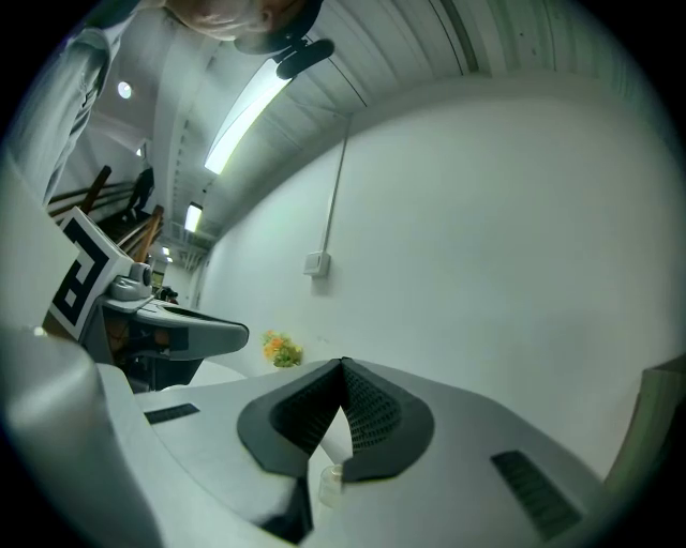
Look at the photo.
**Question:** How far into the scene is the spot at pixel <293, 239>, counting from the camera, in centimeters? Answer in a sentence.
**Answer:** Measured from the camera, the spot at pixel <293, 239> is 84.9 centimeters away.

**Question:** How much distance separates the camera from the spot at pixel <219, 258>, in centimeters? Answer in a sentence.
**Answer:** The range from the camera to the spot at pixel <219, 258> is 212.8 centimeters.

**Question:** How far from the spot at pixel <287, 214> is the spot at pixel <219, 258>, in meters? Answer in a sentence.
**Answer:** Between the spot at pixel <219, 258> and the spot at pixel <287, 214>, the distance is 1.926 meters.

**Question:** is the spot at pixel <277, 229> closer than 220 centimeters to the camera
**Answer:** yes

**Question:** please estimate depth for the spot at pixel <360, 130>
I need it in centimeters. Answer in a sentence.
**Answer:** From the lens, the spot at pixel <360, 130> is about 85.4 centimeters away.

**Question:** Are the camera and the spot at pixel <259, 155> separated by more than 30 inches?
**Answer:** yes

